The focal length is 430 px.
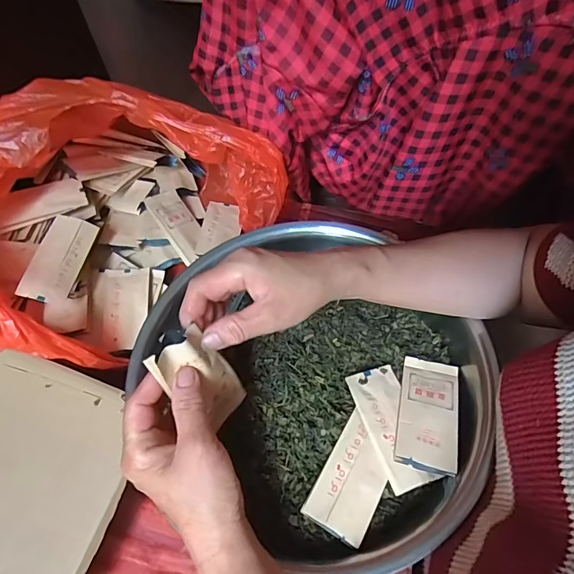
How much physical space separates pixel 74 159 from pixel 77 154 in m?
0.01

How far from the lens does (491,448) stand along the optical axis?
342mm

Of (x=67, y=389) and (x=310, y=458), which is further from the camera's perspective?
(x=67, y=389)

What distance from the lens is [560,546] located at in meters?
0.23

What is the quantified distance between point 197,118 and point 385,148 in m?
0.25

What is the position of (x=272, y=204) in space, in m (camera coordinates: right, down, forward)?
(-0.019, -0.107, 0.547)

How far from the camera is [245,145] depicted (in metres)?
0.49

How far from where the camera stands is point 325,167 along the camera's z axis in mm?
631

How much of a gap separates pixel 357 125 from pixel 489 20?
0.570 feet

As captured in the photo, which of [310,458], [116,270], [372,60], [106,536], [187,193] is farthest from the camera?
[187,193]

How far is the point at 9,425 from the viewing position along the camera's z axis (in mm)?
476

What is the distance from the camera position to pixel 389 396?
40.7 centimetres

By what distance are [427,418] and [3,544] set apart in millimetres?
435

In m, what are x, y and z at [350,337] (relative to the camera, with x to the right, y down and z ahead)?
(0.064, 0.052, 0.434)

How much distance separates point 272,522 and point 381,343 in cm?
20.0

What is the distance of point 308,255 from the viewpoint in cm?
34.2

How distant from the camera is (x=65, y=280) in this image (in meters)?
0.49

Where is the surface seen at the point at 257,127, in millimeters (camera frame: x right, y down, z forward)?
(-37, -200, 535)

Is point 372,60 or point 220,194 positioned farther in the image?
point 220,194

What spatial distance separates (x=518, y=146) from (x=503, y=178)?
0.05 meters

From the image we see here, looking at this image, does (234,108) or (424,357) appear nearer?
(424,357)

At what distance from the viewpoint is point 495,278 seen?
0.38 meters

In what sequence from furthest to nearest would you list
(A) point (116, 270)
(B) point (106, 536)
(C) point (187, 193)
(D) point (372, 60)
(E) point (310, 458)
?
(C) point (187, 193) → (A) point (116, 270) → (D) point (372, 60) → (B) point (106, 536) → (E) point (310, 458)
